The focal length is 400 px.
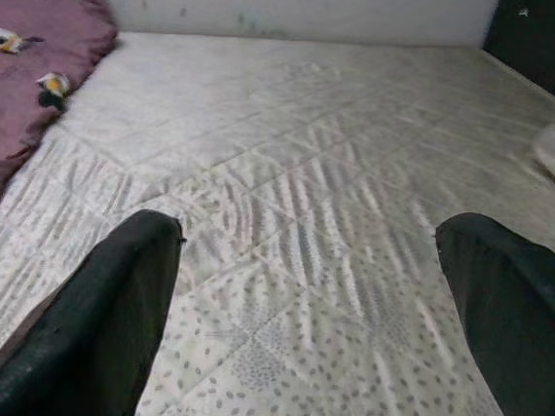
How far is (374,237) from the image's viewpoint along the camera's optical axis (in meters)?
0.587

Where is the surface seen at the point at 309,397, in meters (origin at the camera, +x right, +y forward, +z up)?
(0.032, 0.398, -0.189)

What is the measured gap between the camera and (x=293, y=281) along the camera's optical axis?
0.513m

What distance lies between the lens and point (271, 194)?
2.142 ft

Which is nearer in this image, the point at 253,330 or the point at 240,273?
the point at 253,330

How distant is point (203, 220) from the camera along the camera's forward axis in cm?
59.4

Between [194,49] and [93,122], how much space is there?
1.640ft

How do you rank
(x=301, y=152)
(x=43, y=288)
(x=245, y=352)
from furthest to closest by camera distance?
(x=301, y=152) > (x=43, y=288) > (x=245, y=352)

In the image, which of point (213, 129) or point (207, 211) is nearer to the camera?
point (207, 211)

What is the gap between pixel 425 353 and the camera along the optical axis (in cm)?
44.3

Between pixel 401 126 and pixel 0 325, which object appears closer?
pixel 0 325

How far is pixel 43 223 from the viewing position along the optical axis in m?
0.571

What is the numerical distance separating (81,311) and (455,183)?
751 mm

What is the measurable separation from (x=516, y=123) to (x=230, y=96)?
68.8 cm

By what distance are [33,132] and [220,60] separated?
0.564m

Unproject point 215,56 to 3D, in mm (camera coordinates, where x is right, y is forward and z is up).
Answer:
(-180, 1146, 439)

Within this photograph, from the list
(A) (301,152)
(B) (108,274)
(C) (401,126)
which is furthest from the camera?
(C) (401,126)

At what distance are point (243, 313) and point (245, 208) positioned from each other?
0.194 meters

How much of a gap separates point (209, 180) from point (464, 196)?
0.445m

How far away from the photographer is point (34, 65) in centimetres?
92.7

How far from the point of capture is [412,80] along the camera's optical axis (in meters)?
1.113

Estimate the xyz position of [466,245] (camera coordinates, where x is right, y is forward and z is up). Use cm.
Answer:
(4.3, 9.0, -0.9)

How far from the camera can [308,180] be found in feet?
2.263
